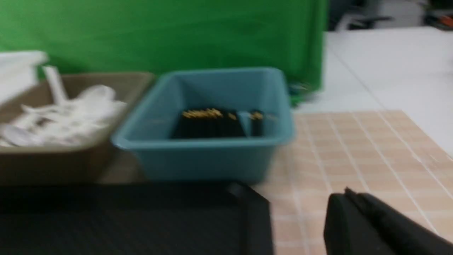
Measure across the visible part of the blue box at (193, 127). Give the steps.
Actual size: about 23.4 cm
Edges: (117, 131), (293, 124)
Apparent size = sqrt((293 - 117)^2 + (131 - 124)^2) = 176 px
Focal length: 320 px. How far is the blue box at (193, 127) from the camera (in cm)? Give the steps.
Depth = focal length * actual size / apparent size = 320 * 23.4 / 176 = 42.5 cm
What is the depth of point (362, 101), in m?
0.713
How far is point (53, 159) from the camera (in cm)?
41.8
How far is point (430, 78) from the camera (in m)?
0.825
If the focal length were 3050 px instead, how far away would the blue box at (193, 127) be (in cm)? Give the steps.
Depth = focal length * actual size / apparent size = 3050 * 23.4 / 176 = 405.5 cm
